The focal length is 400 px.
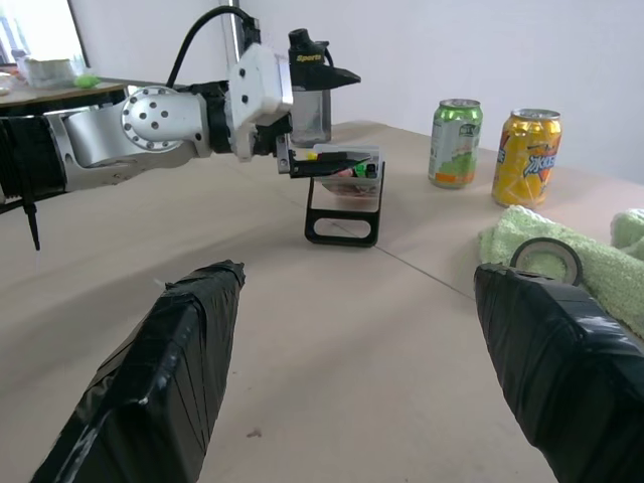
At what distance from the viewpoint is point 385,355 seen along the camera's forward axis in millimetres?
277

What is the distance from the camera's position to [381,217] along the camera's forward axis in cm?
46.5

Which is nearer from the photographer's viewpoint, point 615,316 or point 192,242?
point 615,316

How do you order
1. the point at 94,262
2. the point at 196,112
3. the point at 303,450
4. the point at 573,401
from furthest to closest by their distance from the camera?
the point at 94,262 > the point at 196,112 > the point at 303,450 > the point at 573,401

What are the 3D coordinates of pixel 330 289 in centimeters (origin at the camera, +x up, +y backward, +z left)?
(-4.1, -34.9, -1.1)

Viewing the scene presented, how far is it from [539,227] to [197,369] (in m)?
0.361

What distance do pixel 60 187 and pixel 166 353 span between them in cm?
30.0

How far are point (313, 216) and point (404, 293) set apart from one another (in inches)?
4.94

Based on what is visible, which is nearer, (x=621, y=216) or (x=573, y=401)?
(x=573, y=401)

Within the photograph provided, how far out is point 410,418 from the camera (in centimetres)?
23.4

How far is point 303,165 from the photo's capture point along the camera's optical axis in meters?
0.361

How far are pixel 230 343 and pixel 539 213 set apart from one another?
0.458 metres

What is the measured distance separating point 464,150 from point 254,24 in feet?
1.004

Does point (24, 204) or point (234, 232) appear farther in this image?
point (234, 232)

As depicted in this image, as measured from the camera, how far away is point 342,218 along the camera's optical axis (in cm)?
40.0

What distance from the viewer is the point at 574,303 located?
0.070 m

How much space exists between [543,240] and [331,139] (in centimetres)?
51.0

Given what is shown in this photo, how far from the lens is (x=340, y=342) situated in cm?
29.1

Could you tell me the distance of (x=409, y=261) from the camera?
1.253 ft

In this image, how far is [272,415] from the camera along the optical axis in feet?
0.788

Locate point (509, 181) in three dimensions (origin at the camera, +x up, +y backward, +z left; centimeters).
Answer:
(6.9, -45.3, -22.0)

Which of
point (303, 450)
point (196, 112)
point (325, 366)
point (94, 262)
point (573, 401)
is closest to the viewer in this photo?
point (573, 401)

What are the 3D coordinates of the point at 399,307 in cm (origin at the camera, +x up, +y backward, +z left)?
(-5.3, -32.3, -6.7)
